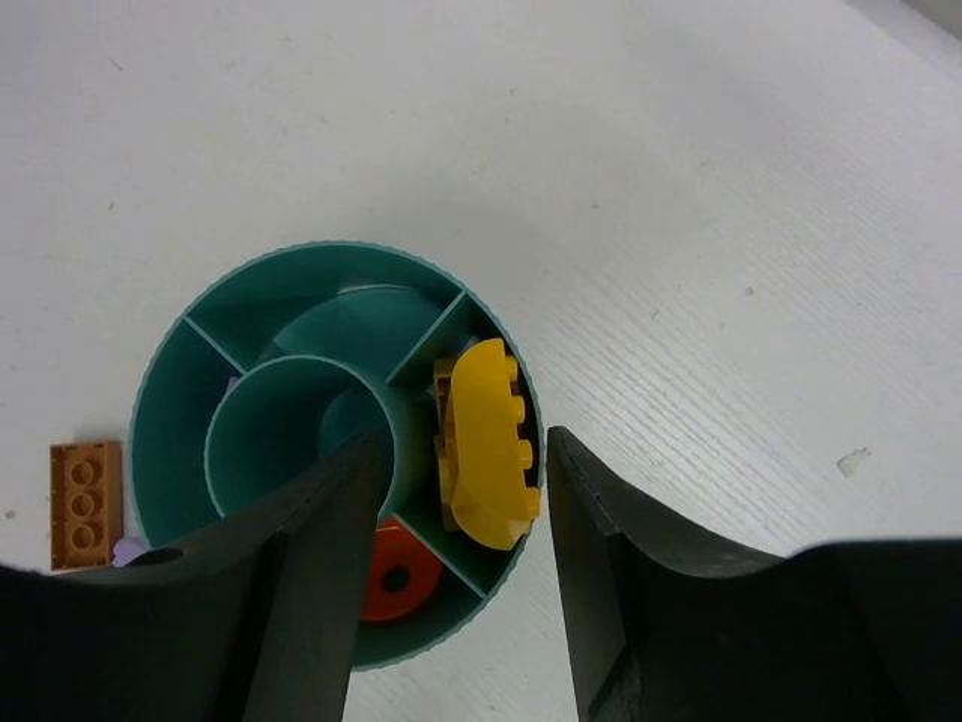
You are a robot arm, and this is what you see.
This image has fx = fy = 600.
Which direction, as seen by the camera, would carry the yellow lego seen at <489, 500> toward the central cup seen at <289, 412> rather than away from it: right or left?
left
To set a cup down as far from the central cup seen at <289, 412> as possible, which side of the image should it go on, left or right?
right
